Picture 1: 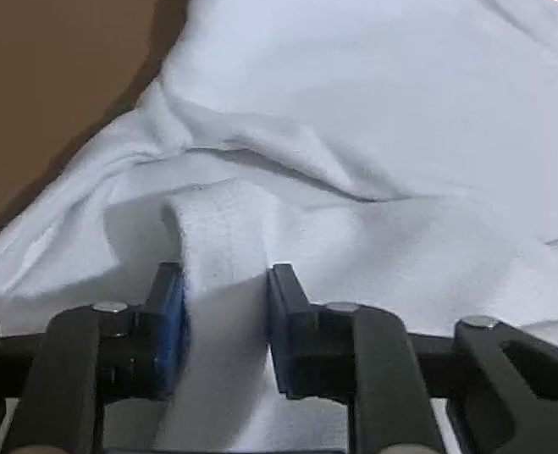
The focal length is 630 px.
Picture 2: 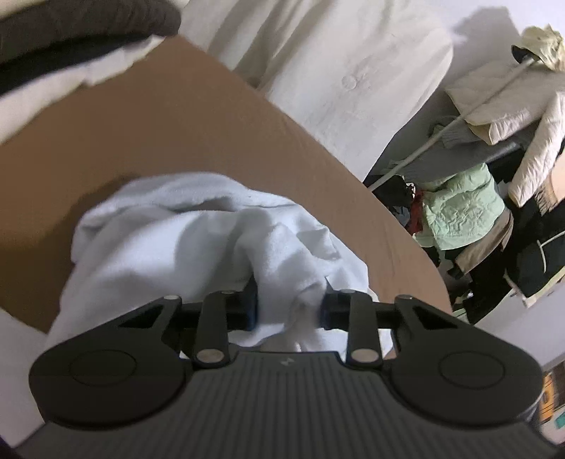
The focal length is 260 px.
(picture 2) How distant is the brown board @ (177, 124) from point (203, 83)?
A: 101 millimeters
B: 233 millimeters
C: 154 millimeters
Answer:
C
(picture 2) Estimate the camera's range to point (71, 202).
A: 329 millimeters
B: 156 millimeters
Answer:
B
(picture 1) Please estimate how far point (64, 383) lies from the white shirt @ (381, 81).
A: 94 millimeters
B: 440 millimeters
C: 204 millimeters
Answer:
C
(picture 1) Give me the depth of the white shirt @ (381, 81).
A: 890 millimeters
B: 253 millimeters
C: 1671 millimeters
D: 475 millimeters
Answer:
B
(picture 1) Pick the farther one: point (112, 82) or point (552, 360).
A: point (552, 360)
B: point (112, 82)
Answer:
B
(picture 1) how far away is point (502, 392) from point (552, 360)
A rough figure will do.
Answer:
15 millimeters
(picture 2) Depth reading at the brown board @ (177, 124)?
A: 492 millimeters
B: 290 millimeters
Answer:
B
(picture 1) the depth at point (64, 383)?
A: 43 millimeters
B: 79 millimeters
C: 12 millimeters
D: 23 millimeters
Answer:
B
